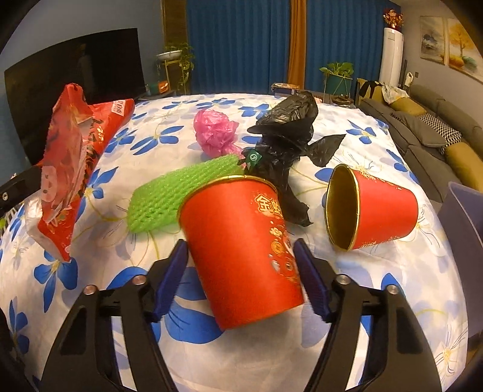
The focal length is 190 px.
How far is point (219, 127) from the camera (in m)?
0.217
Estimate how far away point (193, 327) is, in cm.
10.6
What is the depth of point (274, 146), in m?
0.166
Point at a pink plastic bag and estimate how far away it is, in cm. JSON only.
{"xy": [216, 132], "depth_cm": 21.5}
